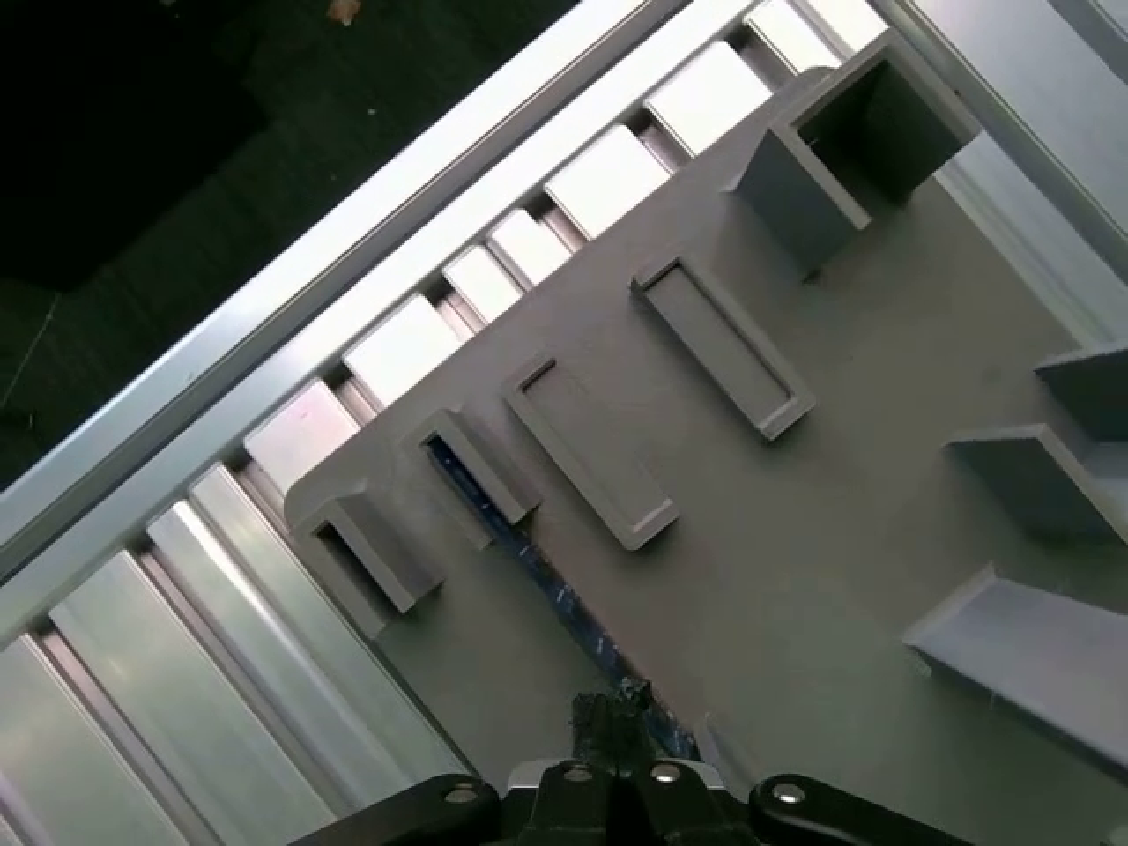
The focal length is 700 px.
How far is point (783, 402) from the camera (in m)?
0.187
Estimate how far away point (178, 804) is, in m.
0.206
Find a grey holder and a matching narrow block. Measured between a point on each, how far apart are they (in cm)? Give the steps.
Grey holder: at (855, 145), depth ≈ 19.2 cm
Matching narrow block: at (561, 415), depth ≈ 19.0 cm
Offset across the image ≈ 11.1 cm
Depth offset = 19.2 - 19.0 = 0.2 cm
Straight-line distance = sqrt(offset across the image^2 + depth offset^2) = sqrt(11.1^2 + 0.2^2) = 11.1 cm
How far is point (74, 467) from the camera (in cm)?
21.0
